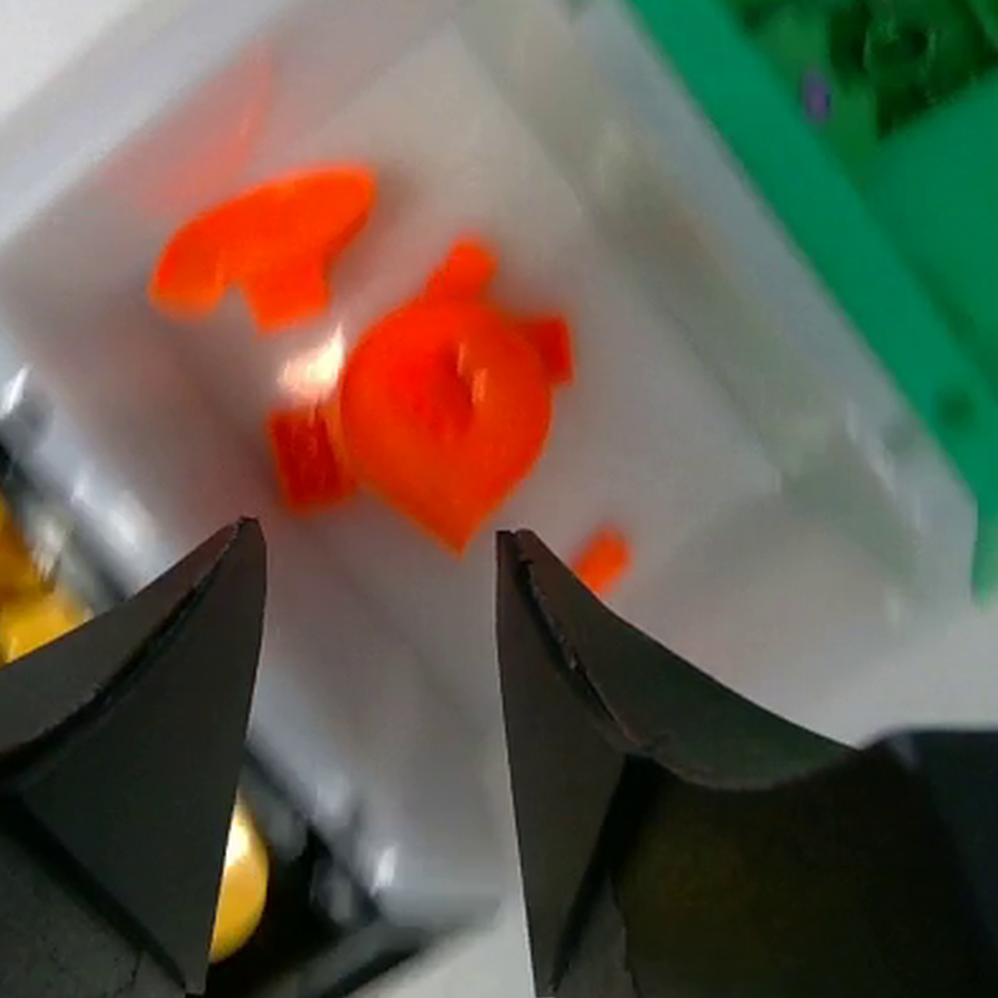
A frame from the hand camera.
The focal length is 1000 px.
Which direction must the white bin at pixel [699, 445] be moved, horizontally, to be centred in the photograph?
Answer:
left
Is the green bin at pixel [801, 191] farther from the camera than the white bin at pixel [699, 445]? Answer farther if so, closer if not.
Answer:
closer
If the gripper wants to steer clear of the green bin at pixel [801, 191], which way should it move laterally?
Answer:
left
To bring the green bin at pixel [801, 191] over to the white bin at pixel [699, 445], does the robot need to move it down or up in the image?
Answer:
down
